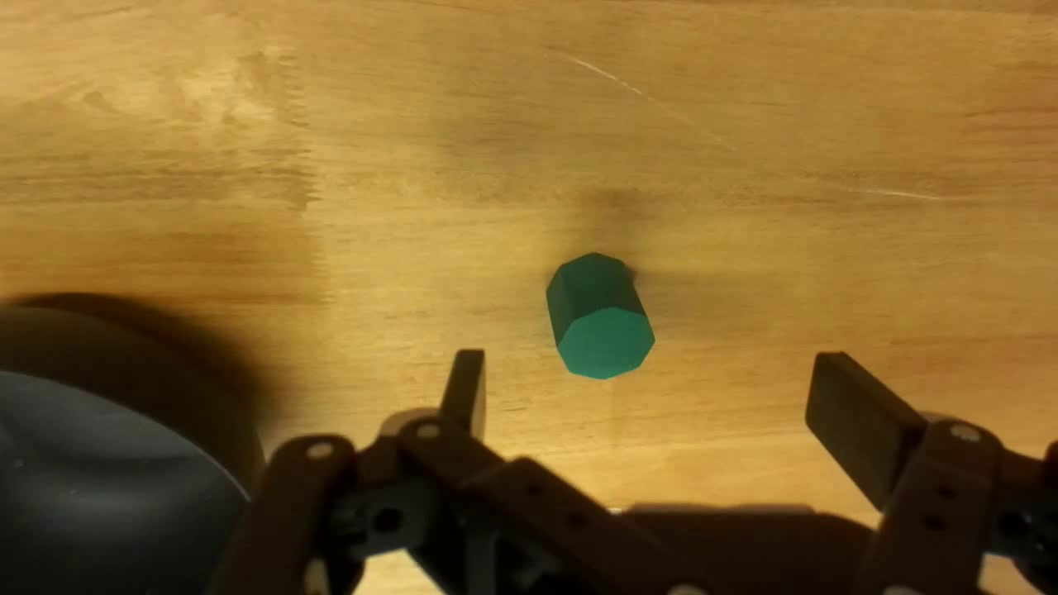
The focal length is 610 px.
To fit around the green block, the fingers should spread 0.036 m.
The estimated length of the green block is 0.051 m.
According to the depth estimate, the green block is 0.235 m from the camera.
